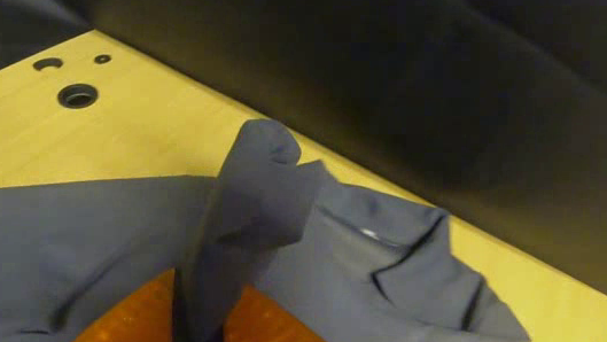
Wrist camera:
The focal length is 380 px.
Distance of the point at (223,60) relative to the point at (382,295), in centimeters?
Answer: About 32.6 cm, straight-line.
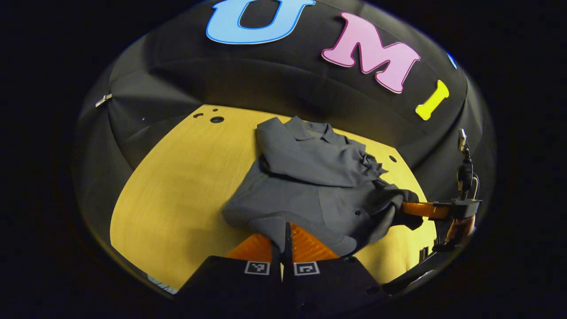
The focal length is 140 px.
Distance of the point at (279,130) relative to the point at (265,192), in centimeters?
Answer: About 20.7 cm, straight-line.
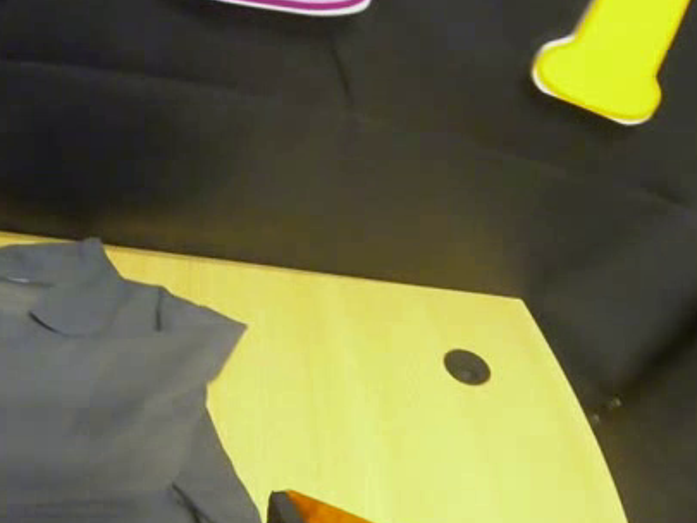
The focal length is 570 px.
Distance of the point at (491,393) relative to the point at (560,501), in centimeters?
Answer: About 15.5 cm, straight-line.
